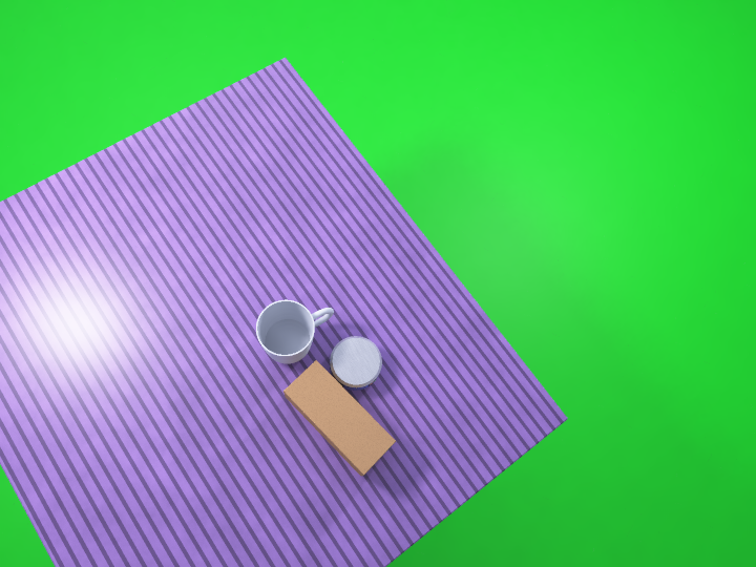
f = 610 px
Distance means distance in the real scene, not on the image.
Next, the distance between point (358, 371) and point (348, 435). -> 108 mm.
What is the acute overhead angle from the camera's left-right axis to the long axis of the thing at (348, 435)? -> 45°.
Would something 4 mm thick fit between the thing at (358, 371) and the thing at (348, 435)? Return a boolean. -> True
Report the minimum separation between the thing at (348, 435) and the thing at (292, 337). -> 22 mm.
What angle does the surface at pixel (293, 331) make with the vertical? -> 90°.
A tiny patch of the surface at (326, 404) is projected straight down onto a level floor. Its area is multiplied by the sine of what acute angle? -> 90°.
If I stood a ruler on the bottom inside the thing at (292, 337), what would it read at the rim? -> 83 mm.
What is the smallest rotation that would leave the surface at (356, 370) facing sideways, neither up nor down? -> 90°.
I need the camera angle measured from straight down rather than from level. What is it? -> 20°.
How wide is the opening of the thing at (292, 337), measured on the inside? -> 86 mm.
